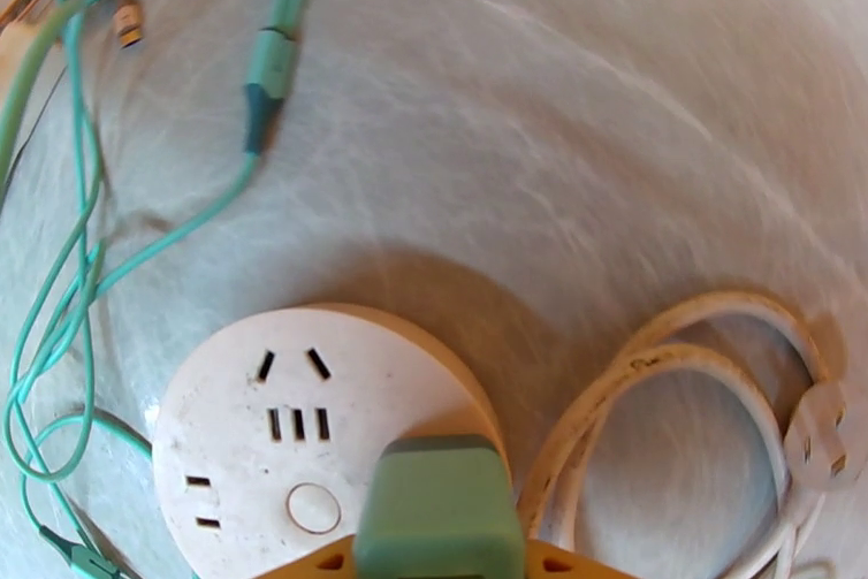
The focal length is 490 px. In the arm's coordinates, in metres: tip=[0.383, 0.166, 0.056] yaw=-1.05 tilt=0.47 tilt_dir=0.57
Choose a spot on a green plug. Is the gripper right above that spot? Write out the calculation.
Green plug: at (436, 513)
Spot straight below the gripper: (458, 466)
Offset right in the picture ≈ -0.002 m
Offset up in the picture ≈ 0.016 m (measured in the arm's xy plane; from this camera angle, the point appears below the landing spot)
Picture right, in the arm's axes = (cos(yaw), sin(yaw)) = (cos(-1.05), sin(-1.05)) = (0.498, -0.867)
Picture up, in the arm's axes = (-sin(yaw), cos(yaw)) = (0.867, 0.498)
Move = offset right × picture right + offset up × picture up = -0.002 × (0.498, -0.867) + 0.016 × (0.867, 0.498) = (0.013, 0.010) m
New position = tip + move = (0.383, 0.166) + (0.013, 0.010) = (0.396, 0.176) m
Length of the move = √(0.013² + 0.010²) = 0.016 m
Lined up (within 0.02 m)? 0.016 < 0.02, so yes
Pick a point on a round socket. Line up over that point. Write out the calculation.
Round socket: at (269, 408)
Spot straight below the gripper: (458, 466)
Offset right in the picture ≈ -0.044 m
Offset up in the picture ≈ 0.023 m
Picture right, in the arm's axes = (cos(yaw), sin(yaw)) = (cos(-1.05), sin(-1.05)) = (0.498, -0.867)
Picture up, in the arm's axes = (-sin(yaw), cos(yaw)) = (0.867, 0.498)
Move = offset right × picture right + offset up × picture up = -0.044 × (0.498, -0.867) + 0.023 × (0.867, 0.498) = (-0.002, 0.050) m
New position = tip + move = (0.383, 0.166) + (-0.002, 0.050) = (0.381, 0.216) m
Length of the move = √((-0.002)² + 0.050²) = 0.050 m
Lined up to begin with (within 0.02 m)? 0.050 ≥ 0.02, so no
